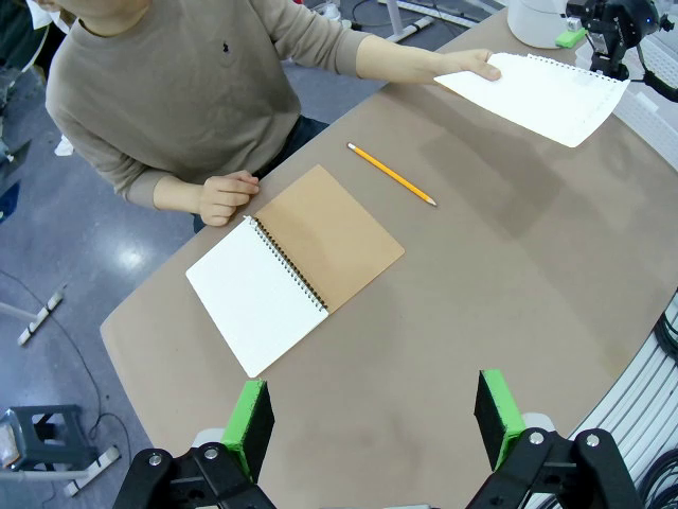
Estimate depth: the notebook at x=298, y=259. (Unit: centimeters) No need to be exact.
That's 56 centimeters.

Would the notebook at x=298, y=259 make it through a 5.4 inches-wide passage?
No.

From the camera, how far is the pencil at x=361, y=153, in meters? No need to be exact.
Approximately 0.59 meters.

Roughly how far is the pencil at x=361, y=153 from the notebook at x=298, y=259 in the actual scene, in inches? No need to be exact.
Straight line: 8 inches.

